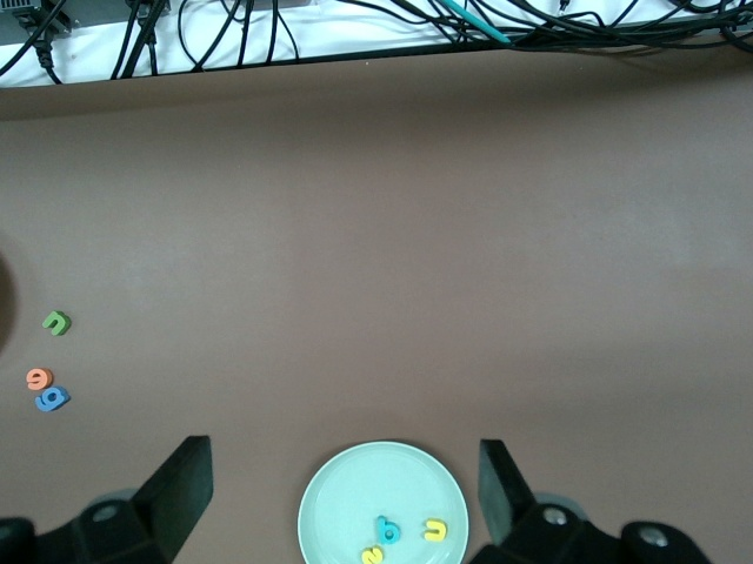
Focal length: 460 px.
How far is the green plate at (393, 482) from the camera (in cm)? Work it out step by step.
Real size ≈ 19.5 cm
Edges: (301, 502), (465, 502)
Apparent size = 465 - 301 = 164 px
Distance = focal length · real size / apparent size = 460 · 19.5 / 164 = 54.7 cm
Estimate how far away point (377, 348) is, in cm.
55.2
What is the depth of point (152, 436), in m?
0.55
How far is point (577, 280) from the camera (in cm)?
55.2
